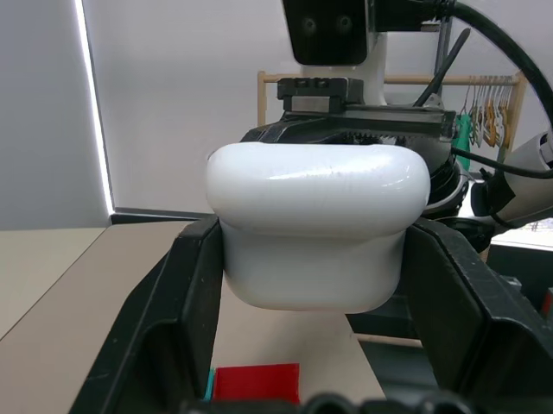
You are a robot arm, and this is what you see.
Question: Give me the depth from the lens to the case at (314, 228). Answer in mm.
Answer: 82mm

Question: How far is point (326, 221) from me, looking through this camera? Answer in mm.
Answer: 80mm

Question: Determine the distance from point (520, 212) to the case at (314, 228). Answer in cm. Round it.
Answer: 31cm

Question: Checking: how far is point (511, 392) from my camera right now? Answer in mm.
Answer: 61mm

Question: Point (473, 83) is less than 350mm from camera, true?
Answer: no

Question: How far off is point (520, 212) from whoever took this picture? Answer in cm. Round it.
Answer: 31cm

